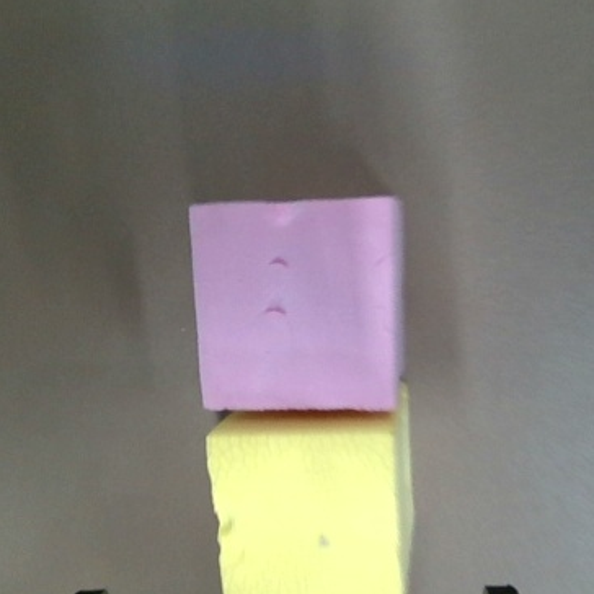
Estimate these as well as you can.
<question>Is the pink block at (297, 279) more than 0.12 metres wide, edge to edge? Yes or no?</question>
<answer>No.</answer>
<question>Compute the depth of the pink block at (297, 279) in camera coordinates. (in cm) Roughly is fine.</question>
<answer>It's about 18 centimetres away.</answer>
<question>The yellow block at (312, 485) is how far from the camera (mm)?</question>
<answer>Roughly 189 millimetres from the viewpoint.</answer>
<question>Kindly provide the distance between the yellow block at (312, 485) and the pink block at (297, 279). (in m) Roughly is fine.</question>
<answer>Somewhere around 0.06 metres.</answer>
